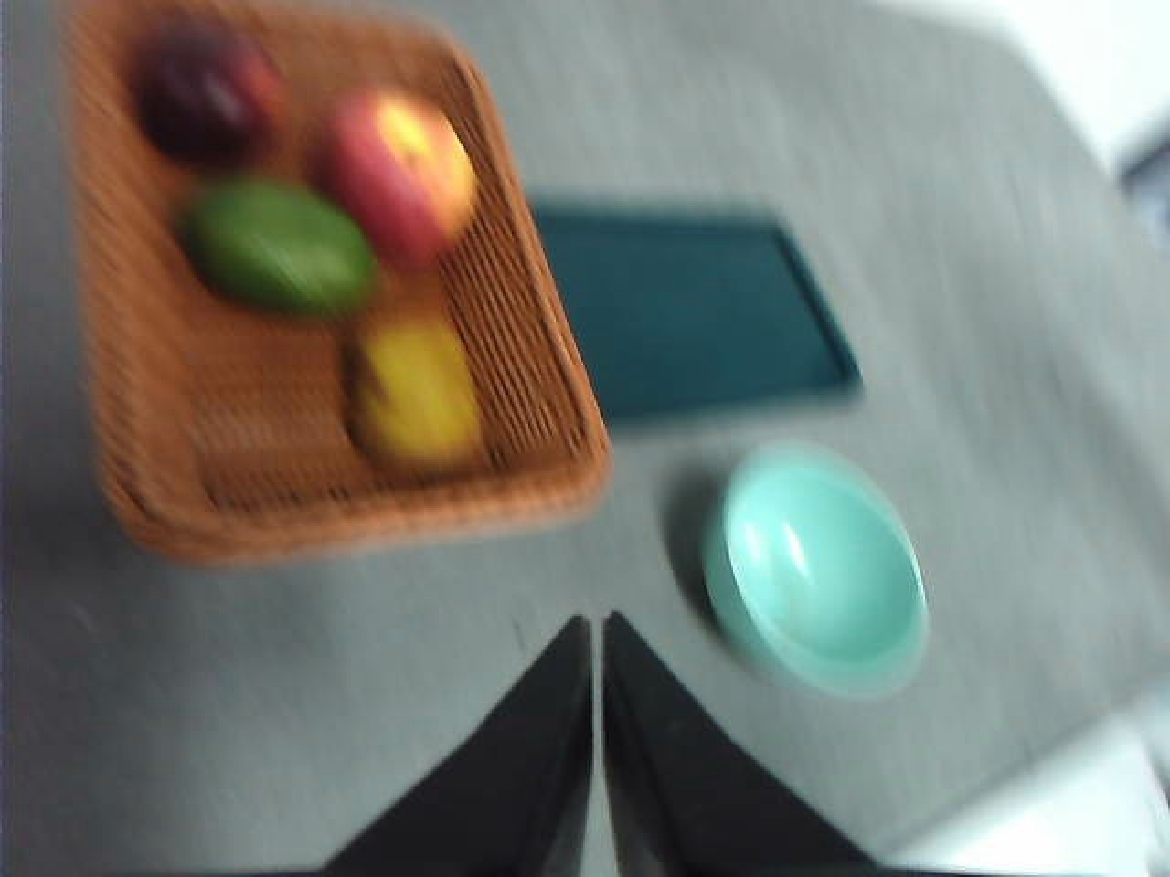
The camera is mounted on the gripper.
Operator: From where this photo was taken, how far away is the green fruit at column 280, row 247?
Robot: Estimated at 36 cm.
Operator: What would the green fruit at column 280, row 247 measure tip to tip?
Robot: Maybe 9 cm.
